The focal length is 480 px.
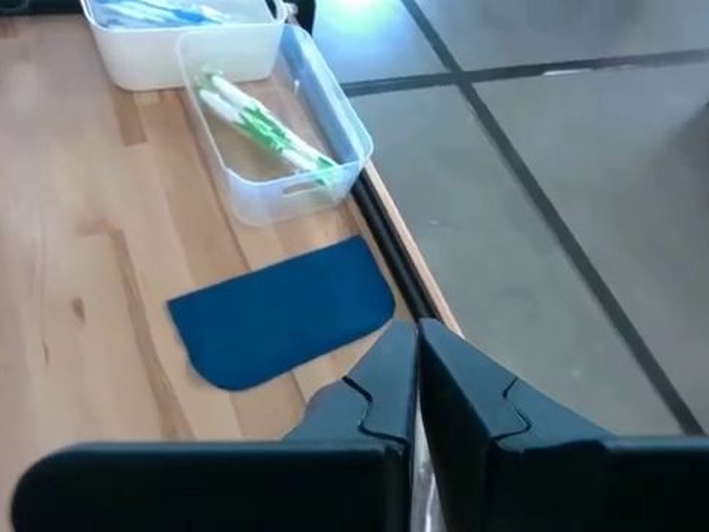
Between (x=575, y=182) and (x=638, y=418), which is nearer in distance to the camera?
(x=638, y=418)

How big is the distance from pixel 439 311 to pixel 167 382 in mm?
250

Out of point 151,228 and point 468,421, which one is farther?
point 151,228

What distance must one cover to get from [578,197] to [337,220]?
1.60 metres

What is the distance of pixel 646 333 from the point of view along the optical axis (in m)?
1.58

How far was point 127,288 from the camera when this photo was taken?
0.43 metres

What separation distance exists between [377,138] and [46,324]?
1.46 meters

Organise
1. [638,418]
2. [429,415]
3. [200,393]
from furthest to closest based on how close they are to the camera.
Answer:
[638,418] > [200,393] > [429,415]

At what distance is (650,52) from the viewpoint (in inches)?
97.50

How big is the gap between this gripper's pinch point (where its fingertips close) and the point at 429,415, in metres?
0.02

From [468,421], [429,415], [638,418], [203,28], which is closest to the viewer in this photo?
[468,421]

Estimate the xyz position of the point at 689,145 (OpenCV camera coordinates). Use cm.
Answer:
(156.9, -56.3, 215.3)

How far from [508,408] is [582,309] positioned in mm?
1682

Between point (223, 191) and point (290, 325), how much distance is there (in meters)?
0.16

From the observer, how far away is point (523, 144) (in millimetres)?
1895

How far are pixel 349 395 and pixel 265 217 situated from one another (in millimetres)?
417

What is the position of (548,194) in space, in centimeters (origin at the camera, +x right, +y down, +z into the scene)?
(74.1, -27.3, 179.4)

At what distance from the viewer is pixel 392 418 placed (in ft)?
0.21

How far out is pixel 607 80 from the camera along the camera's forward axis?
88.83 inches

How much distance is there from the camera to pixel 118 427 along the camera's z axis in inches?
14.80

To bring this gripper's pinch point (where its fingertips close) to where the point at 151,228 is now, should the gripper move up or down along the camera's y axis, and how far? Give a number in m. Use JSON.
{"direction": "up", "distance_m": 0.053}

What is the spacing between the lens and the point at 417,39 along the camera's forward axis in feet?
6.79

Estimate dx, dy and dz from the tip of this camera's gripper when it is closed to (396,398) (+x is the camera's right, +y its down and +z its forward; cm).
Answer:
(-1.0, 0.1, -4.0)

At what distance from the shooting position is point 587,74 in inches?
88.13

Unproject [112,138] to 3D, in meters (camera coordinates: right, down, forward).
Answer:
(-0.243, -0.129, 0.497)

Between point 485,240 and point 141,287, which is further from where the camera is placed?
point 485,240

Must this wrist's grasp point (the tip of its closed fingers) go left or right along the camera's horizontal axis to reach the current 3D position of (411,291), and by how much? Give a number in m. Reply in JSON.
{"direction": "right", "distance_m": 0.041}
